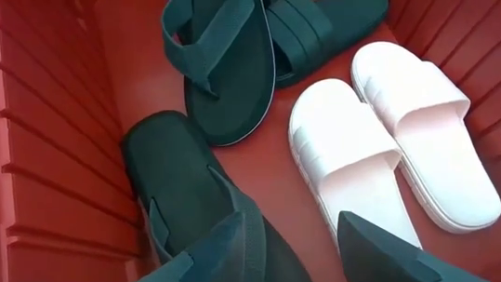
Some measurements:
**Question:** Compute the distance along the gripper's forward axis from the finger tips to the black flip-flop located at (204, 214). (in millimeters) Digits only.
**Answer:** 169

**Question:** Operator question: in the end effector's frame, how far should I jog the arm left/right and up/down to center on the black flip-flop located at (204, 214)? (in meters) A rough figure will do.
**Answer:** left: 0.07, down: 0.09

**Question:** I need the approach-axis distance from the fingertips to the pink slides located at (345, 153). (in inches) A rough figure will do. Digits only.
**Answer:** 7

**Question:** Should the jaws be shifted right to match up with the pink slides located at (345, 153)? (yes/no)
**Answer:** Yes

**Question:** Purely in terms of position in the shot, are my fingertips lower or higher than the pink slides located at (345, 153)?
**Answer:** Lower

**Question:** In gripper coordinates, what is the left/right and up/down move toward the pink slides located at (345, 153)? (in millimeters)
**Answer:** right: 66, down: 34

